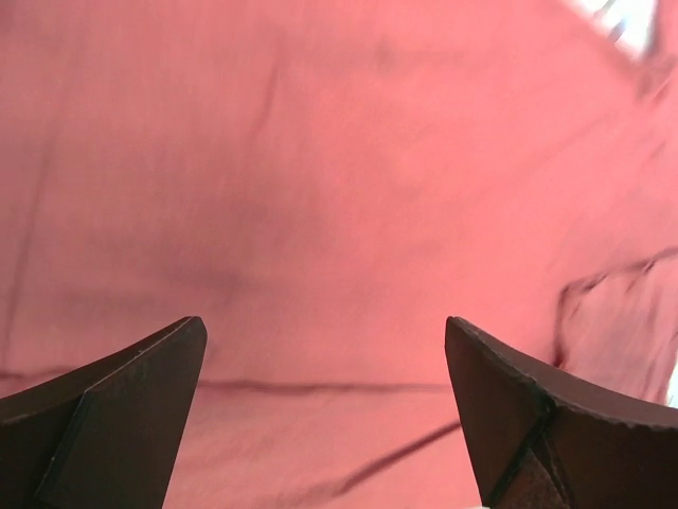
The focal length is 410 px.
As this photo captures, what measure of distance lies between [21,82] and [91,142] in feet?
0.09

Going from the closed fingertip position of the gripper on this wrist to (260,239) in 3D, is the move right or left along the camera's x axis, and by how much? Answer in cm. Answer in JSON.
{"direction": "left", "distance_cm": 3.4}

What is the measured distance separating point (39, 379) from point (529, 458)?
0.624ft

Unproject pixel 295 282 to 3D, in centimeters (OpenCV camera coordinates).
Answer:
(-2.7, 1.3, 21.9)

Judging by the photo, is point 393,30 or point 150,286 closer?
point 150,286

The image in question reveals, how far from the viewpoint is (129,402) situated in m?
0.10

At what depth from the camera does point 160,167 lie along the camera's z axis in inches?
6.92

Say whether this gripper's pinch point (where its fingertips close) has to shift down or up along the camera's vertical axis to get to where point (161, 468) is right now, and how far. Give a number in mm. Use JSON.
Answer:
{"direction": "down", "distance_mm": 33}

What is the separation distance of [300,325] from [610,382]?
1.172 feet

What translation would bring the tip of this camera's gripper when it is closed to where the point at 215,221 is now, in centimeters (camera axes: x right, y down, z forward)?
(-5.3, -4.2, 4.4)

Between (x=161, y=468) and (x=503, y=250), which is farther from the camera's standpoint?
(x=503, y=250)

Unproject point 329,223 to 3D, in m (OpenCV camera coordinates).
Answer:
(-0.008, -0.018, 0.221)

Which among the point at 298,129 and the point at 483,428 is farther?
the point at 298,129

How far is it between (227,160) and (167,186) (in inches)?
1.11

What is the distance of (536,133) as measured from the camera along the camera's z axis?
278mm

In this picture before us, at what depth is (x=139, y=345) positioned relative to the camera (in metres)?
0.11

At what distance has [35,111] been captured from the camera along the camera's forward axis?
0.15m

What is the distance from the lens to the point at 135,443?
0.10 meters

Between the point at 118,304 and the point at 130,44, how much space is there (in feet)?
0.35

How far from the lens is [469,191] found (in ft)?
0.86

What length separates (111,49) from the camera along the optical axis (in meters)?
0.16

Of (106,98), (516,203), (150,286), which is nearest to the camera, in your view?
(106,98)

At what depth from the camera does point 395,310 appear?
0.840 ft

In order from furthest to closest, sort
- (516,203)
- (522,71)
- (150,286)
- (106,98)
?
1. (516,203)
2. (522,71)
3. (150,286)
4. (106,98)

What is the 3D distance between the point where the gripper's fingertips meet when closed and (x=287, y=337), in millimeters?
82

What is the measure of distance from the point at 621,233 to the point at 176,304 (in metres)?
0.36

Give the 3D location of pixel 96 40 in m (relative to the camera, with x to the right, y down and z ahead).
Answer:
(-0.095, -0.083, 0.156)
